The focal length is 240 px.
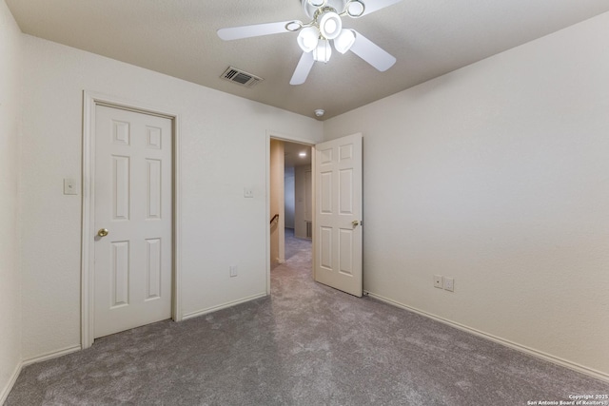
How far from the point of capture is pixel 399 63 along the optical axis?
2.05m

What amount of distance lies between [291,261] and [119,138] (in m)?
3.27

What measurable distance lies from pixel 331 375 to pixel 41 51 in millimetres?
3013

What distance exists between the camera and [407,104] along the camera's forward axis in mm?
2531

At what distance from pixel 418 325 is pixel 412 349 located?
42 cm

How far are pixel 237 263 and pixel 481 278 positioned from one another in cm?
231

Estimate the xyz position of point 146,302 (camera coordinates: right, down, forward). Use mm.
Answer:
(-1444, 911, 2221)

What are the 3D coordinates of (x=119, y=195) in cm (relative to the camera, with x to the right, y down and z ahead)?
(-158, -7, 208)

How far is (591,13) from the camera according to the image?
5.03 feet

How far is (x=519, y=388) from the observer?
1.47 m

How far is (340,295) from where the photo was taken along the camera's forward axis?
2904 millimetres

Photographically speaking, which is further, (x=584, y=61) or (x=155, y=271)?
(x=155, y=271)

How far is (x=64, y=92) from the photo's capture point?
181 centimetres

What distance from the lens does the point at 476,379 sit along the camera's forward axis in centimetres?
153

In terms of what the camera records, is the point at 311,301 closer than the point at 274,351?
No

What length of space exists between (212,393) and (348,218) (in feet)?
6.81

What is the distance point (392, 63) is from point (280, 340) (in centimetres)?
216

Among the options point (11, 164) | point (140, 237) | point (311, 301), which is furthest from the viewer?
point (311, 301)

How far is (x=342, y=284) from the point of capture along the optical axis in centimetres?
303

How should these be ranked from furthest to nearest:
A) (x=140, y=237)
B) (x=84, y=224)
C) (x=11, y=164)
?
(x=140, y=237), (x=84, y=224), (x=11, y=164)

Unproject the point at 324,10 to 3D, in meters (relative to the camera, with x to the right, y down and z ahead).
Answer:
(0.11, -1.03, 1.30)

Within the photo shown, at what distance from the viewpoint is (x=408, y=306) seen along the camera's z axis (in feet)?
8.29

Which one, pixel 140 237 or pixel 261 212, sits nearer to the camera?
pixel 140 237
